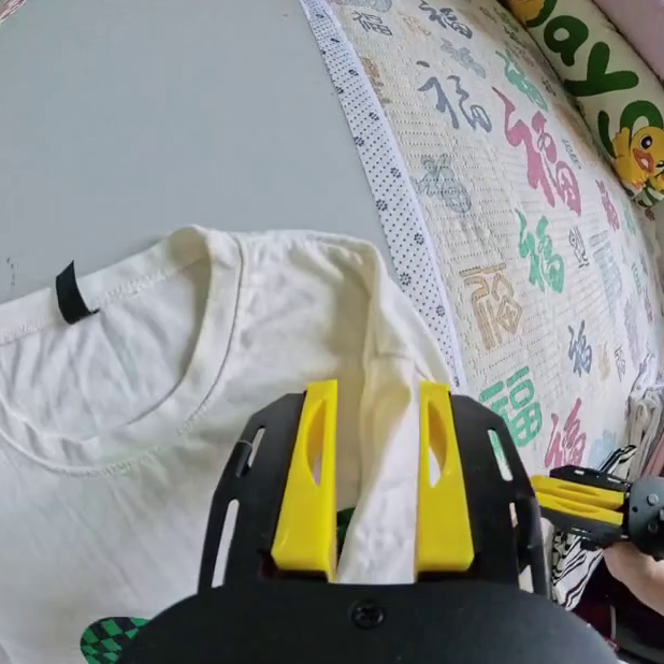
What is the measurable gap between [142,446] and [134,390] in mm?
32

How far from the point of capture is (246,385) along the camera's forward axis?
174 mm

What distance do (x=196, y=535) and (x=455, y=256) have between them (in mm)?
299

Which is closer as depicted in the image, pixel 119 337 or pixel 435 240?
pixel 119 337

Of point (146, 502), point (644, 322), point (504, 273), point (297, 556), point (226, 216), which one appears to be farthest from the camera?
point (644, 322)

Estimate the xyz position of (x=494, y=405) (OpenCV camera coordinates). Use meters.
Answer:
(0.159, 0.069, 0.260)

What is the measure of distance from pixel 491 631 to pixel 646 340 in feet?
2.98

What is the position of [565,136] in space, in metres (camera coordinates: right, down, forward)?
(0.451, -0.430, 0.432)

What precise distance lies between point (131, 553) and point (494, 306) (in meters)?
0.36

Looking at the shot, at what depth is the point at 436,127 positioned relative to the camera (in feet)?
0.91

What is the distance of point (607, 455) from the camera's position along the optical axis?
35.8cm

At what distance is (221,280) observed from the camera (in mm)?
173

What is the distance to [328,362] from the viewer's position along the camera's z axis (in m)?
0.19

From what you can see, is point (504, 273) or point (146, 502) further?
point (504, 273)

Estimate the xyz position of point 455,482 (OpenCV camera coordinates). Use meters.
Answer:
(0.032, 0.040, 0.069)

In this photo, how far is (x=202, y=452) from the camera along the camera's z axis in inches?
6.28

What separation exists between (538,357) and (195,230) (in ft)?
1.14

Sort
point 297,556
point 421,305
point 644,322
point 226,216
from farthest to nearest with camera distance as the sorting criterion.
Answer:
point 644,322
point 421,305
point 226,216
point 297,556

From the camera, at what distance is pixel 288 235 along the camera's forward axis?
0.629 ft

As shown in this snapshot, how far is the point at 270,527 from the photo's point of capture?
0.210 feet

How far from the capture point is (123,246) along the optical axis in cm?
16.0

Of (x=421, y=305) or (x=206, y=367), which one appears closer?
(x=206, y=367)

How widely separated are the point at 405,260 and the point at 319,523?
8.15 inches
